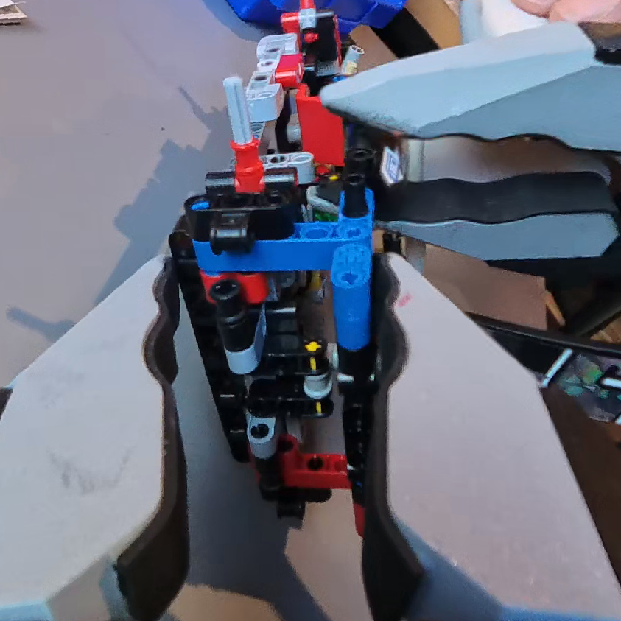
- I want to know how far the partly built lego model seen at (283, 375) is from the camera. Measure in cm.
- Seen from the camera, the partly built lego model seen at (283, 375) lies at a depth of 14.9 centimetres.
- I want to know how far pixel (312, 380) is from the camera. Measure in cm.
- Seen from the camera, pixel (312, 380) lies at a depth of 14.9 centimetres.
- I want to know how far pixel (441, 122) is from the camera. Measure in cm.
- Seen from the camera, pixel (441, 122) lies at a depth of 15.2 centimetres.
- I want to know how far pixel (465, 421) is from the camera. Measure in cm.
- Seen from the camera, pixel (465, 421) lies at a depth of 8.7 centimetres.
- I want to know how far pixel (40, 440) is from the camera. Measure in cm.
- Seen from the camera, pixel (40, 440) lies at a depth of 8.1 centimetres.
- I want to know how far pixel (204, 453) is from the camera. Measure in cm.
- Seen from the camera, pixel (204, 453) lies at a depth of 19.3 centimetres.
